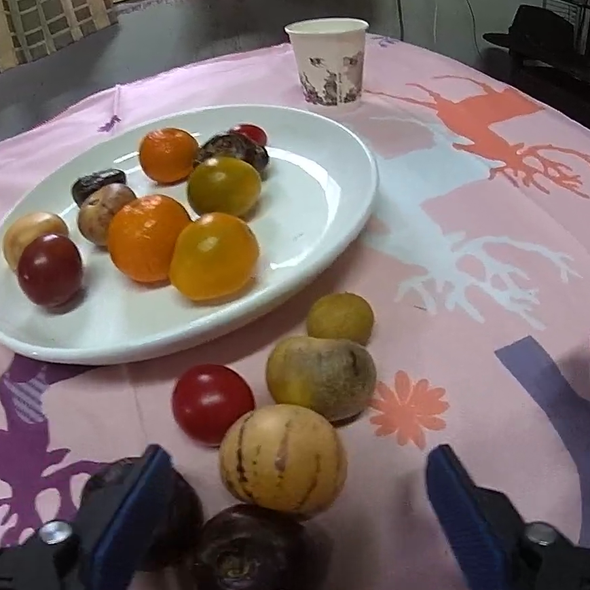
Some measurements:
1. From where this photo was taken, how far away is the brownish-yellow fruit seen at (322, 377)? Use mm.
138 mm
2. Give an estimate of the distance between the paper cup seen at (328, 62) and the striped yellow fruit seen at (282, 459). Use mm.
322 mm
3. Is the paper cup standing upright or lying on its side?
The paper cup is standing upright.
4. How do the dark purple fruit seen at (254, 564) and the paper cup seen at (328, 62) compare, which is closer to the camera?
The dark purple fruit
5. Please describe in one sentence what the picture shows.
The picture shows assorted fruits on a white plate and on a pink patterned tablecloth, with a paper cup behind them and the jaws of a gripper in the foreground.
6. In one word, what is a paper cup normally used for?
Drinking
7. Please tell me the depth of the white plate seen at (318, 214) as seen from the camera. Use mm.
231 mm
